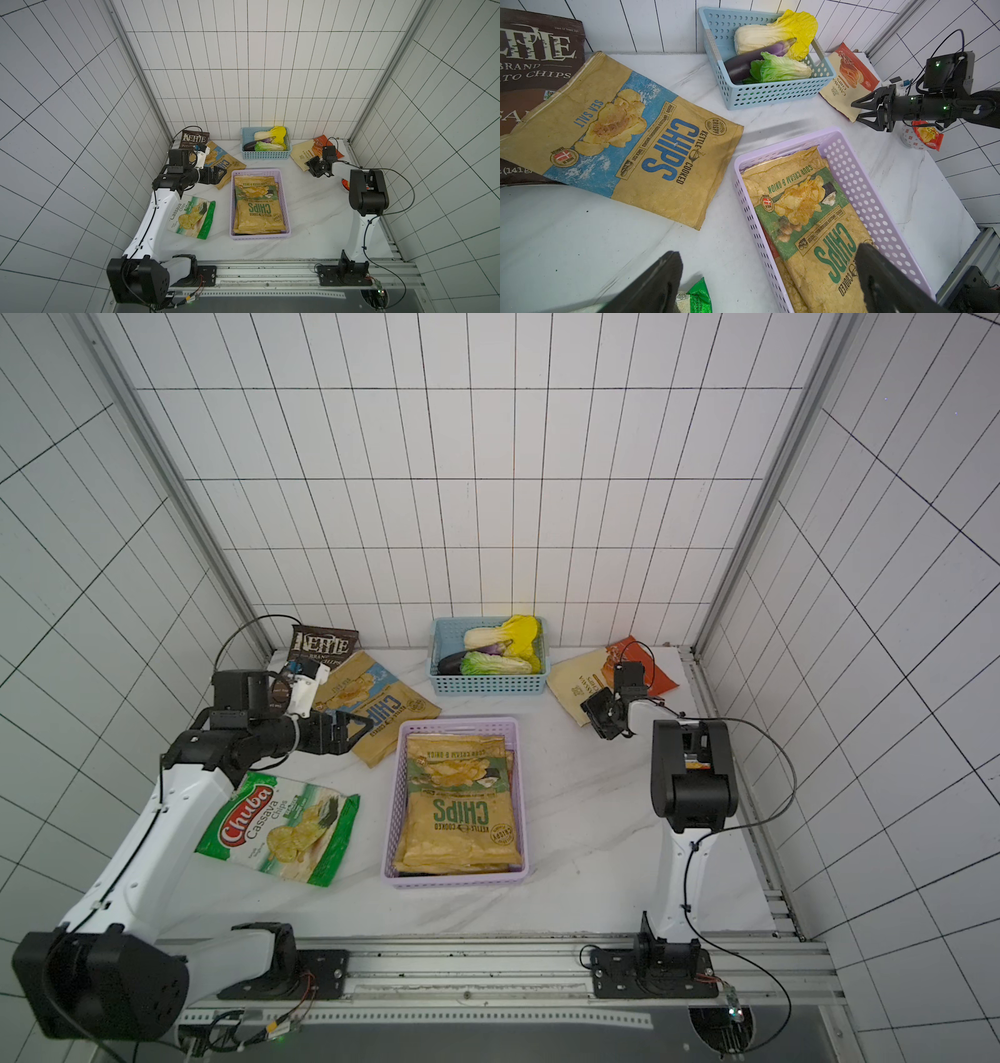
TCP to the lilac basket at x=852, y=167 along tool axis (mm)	257
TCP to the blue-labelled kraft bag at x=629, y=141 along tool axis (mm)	207
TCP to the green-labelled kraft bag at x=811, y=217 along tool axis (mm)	185
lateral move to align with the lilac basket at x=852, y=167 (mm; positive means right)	+197
